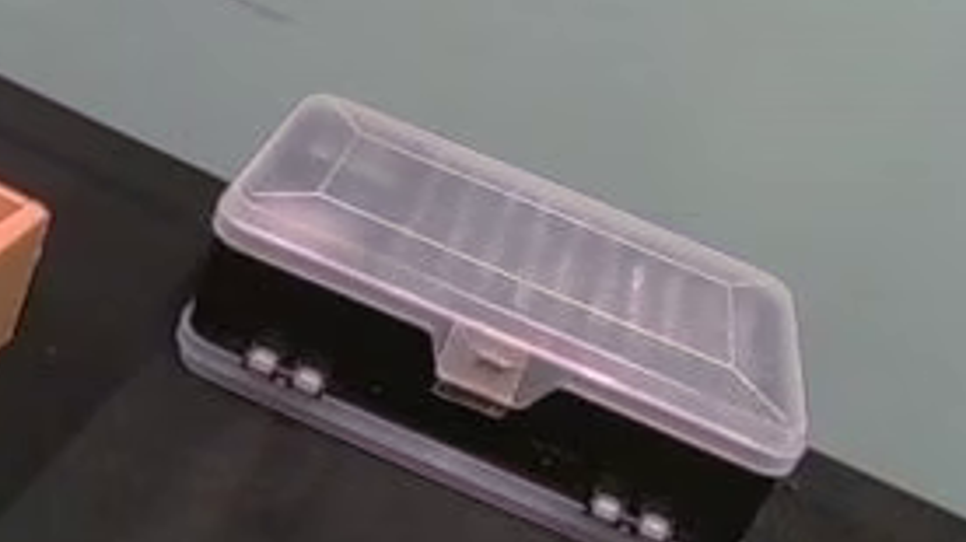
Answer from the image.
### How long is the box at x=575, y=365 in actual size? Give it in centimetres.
15.1

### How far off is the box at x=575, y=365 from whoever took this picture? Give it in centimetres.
33.6

